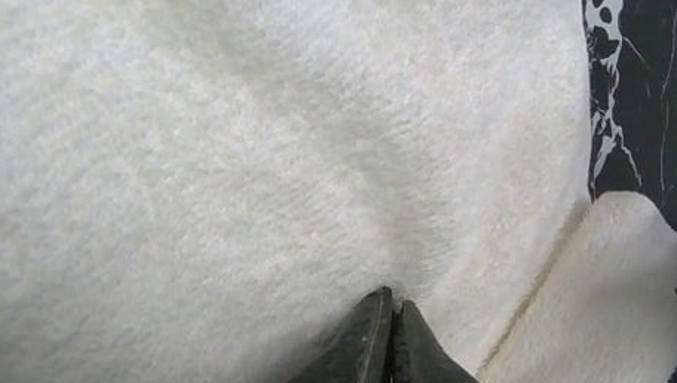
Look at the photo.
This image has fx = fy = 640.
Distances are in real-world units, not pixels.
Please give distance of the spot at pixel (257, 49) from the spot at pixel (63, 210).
About 3.6 centimetres, straight-line.
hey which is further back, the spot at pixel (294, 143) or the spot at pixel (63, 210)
The spot at pixel (294, 143), I'd say.
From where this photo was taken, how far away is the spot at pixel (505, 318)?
Close to 16.9 centimetres.
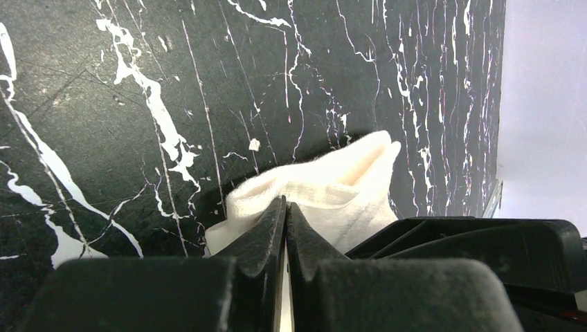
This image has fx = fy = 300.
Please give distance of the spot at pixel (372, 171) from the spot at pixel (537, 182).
About 70.7 centimetres, straight-line.
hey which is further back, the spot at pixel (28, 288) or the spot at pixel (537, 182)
The spot at pixel (537, 182), I'd say.
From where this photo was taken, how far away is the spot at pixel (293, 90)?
Close to 15.4 centimetres.
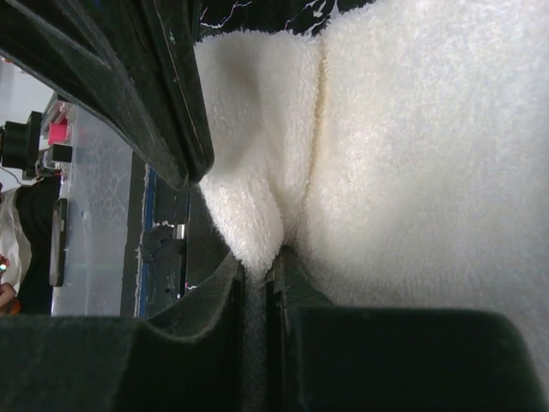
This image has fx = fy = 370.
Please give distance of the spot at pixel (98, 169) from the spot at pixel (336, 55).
About 43.3 centimetres, straight-line.
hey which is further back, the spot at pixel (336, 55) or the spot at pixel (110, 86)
The spot at pixel (336, 55), I'd say.
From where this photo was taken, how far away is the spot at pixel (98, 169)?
Close to 47.9 centimetres.
